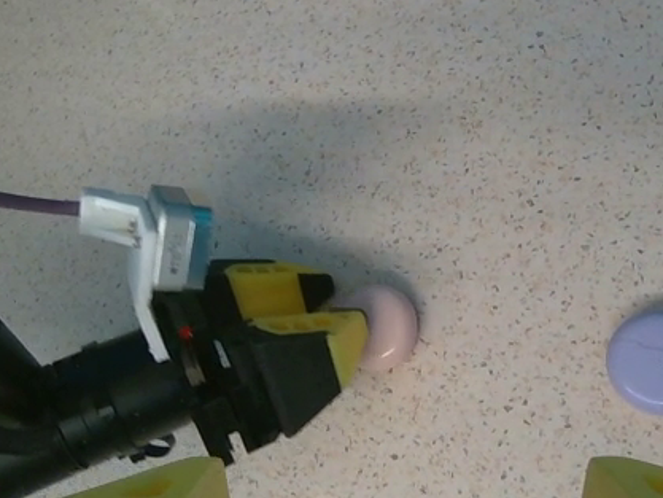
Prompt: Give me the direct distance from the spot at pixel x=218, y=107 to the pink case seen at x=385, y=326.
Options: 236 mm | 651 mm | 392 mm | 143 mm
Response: 236 mm

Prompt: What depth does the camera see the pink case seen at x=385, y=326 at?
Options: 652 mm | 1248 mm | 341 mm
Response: 341 mm

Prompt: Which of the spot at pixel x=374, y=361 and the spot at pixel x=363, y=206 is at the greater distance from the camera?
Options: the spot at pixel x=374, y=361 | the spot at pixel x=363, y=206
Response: the spot at pixel x=363, y=206

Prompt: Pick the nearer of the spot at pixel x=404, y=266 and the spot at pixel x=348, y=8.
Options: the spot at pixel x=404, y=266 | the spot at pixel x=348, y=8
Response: the spot at pixel x=404, y=266

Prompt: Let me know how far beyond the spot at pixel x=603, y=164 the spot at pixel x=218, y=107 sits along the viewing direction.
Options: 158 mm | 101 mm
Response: 158 mm

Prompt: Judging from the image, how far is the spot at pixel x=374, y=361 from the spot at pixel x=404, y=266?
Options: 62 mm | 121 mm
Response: 62 mm

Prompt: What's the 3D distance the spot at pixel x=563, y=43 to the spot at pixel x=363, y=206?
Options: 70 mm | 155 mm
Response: 155 mm

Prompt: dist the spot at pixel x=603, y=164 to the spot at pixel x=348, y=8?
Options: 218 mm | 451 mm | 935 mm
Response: 218 mm

